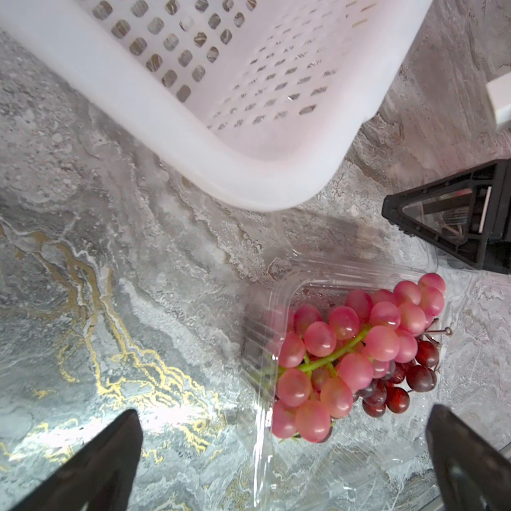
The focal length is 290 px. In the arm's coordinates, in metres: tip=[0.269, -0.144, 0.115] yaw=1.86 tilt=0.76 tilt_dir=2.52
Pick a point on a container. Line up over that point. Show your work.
Container: pixel (302, 473)
Spot straight below the gripper: (184, 339)
Error right in the picture ≈ 0.093 m
Error up in the picture ≈ -0.122 m
Picture right, in the arm's axes = (cos(yaw), sin(yaw)) = (cos(1.86), sin(1.86)) = (-0.285, 0.958)
Picture up, in the arm's axes = (-sin(yaw), cos(yaw)) = (-0.958, -0.285)
Move = error right · picture right + error up · picture up = 0.093 · (-0.285, 0.958) + (-0.122) · (-0.958, -0.285) = (0.090, 0.124) m
Target = tip + move = (0.269, -0.144) + (0.090, 0.124) = (0.359, -0.020) m
Distance to move = √(0.090² + 0.124²) = 0.153 m
Lined up already (within 0.02 m)? 0.153 ≥ 0.02, so no
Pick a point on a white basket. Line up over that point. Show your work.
White basket: pixel (226, 56)
Spot straight below the gripper: (184, 339)
Error right in the picture ≈ 0.027 m
Error up in the picture ≈ 0.164 m
Picture right, in the arm's axes = (cos(yaw), sin(yaw)) = (cos(1.86), sin(1.86)) = (-0.285, 0.958)
Picture up, in the arm's axes = (-sin(yaw), cos(yaw)) = (-0.958, -0.285)
Move = error right · picture right + error up · picture up = 0.027 · (-0.285, 0.958) + 0.164 · (-0.958, -0.285) = (-0.165, -0.021) m
Target = tip + move = (0.269, -0.144) + (-0.165, -0.021) = (0.104, -0.165) m
Distance to move = √((-0.165)² + (-0.021)²) = 0.166 m
Lined up already (within 0.02 m)? 0.166 ≥ 0.02, so no
